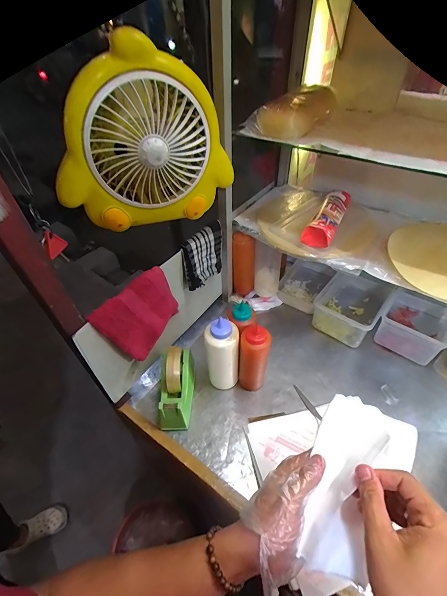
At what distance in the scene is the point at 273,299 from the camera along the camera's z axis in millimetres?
833

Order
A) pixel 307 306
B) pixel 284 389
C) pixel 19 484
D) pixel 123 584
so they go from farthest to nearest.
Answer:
pixel 19 484 → pixel 307 306 → pixel 284 389 → pixel 123 584

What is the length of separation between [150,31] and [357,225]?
52.9 centimetres

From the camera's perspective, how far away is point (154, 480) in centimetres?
142.7

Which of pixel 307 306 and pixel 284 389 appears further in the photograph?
pixel 307 306

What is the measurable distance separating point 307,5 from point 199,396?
819 mm

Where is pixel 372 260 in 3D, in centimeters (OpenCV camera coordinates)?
(30.3, -7.7, 57.9)

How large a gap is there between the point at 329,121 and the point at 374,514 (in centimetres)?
63.7

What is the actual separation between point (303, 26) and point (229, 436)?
2.752ft

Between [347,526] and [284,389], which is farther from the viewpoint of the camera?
[284,389]

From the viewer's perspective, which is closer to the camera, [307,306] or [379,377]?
[379,377]

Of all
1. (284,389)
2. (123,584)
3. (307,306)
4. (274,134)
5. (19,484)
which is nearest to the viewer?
(123,584)

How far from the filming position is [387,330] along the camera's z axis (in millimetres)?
702

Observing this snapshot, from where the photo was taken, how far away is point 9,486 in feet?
4.31

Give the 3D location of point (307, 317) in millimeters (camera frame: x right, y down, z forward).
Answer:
(235, 54, 794)

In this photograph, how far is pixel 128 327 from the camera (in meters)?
0.52

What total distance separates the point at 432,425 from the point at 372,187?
0.55 meters

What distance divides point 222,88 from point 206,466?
2.199ft

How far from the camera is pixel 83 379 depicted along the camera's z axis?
195.0 cm

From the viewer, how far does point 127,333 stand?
52.7 cm

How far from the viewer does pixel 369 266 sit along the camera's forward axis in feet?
1.85

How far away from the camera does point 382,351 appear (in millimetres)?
719

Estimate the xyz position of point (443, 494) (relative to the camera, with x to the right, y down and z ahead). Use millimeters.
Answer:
(394, 352, 509)
